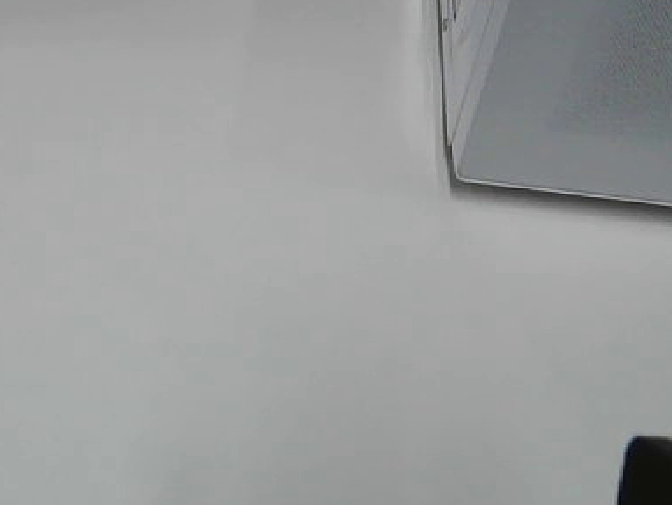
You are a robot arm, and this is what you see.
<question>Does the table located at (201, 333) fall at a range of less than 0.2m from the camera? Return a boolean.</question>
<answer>false</answer>
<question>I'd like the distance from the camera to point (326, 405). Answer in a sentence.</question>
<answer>The z-distance from the camera to point (326, 405) is 0.420m.</answer>
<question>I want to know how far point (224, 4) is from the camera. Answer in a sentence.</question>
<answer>In camera coordinates, point (224, 4) has a depth of 0.654m.</answer>
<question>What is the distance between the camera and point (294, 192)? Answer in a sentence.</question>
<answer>Point (294, 192) is at a depth of 0.522m.</answer>
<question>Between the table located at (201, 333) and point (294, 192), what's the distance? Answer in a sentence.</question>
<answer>Going straight from the table located at (201, 333) to point (294, 192) covers 0.121m.</answer>
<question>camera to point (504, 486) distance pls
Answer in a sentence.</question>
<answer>Measured from the camera, point (504, 486) is 0.401m away.</answer>
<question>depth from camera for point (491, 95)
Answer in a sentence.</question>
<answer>Point (491, 95) appears at a camera distance of 0.479m.</answer>
